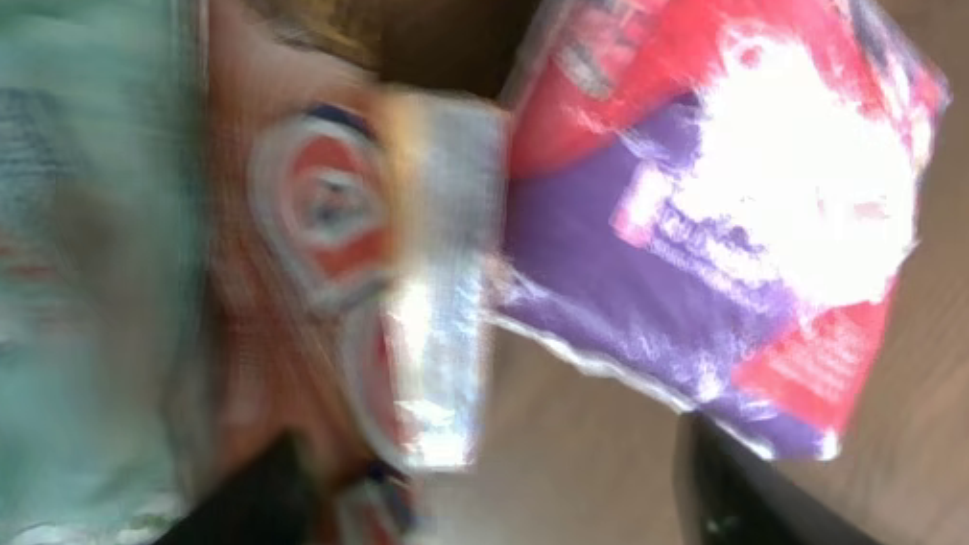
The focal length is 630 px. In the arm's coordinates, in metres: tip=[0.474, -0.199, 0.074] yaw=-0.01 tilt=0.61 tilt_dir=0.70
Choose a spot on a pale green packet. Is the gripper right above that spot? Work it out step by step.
Pale green packet: pixel (35, 198)
Spot straight below the gripper: (413, 421)
Gap right in the image ≈ -0.060 m
Gap up in the image ≈ 0.041 m
Image right, in the arm's axes = (cos(yaw), sin(yaw)) = (cos(-0.01), sin(-0.01)) = (1.000, -0.010)
Image up, in the arm's axes = (-sin(yaw), cos(yaw)) = (0.010, 1.000)
Move = gap right × image right + gap up × image up = -0.060 × (1.000, -0.010) + 0.041 × (0.010, 1.000) = (-0.060, 0.042) m
Target = tip + move = (0.474, -0.199) + (-0.060, 0.042) = (0.414, -0.157) m
Distance to move = √((-0.060)² + 0.042²) = 0.073 m
Lined up (within 0.02 m)? 0.073 ≥ 0.02, so no
